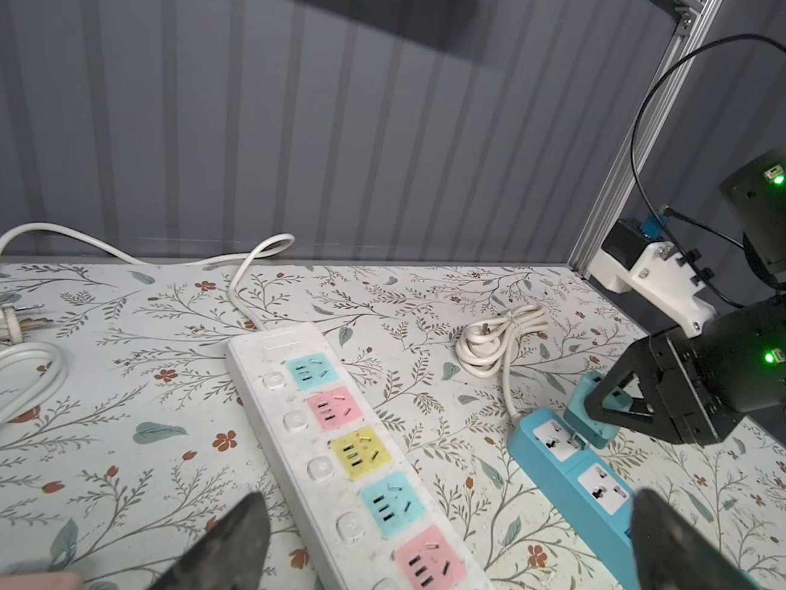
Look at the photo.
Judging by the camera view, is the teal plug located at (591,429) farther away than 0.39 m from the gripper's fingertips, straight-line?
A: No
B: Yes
A: No
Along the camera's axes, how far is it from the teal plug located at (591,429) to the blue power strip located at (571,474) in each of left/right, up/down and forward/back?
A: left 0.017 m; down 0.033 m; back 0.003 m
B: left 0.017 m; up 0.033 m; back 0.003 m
A: left 0.017 m; down 0.033 m; back 0.003 m
